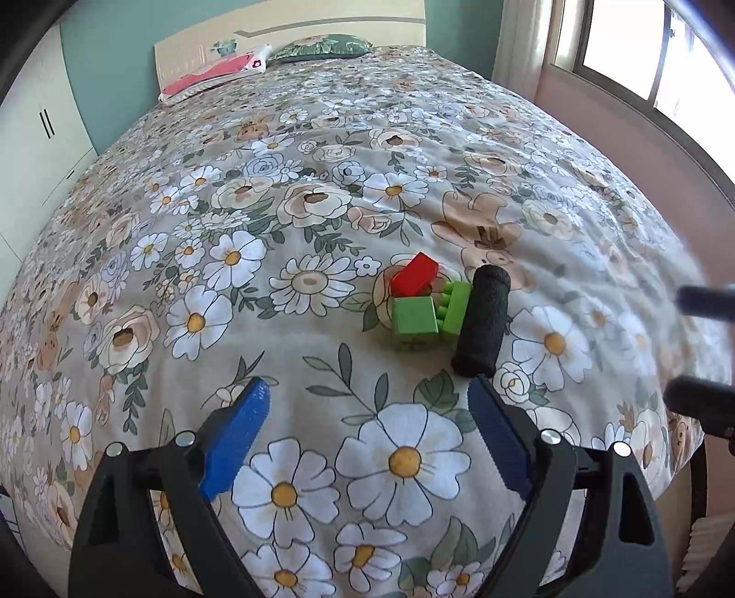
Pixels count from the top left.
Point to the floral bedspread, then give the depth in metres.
(321, 193), 0.32m
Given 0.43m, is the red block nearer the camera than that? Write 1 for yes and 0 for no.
1
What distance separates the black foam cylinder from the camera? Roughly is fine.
0.19m
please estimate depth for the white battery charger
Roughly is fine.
not visible
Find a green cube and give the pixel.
(415, 319)
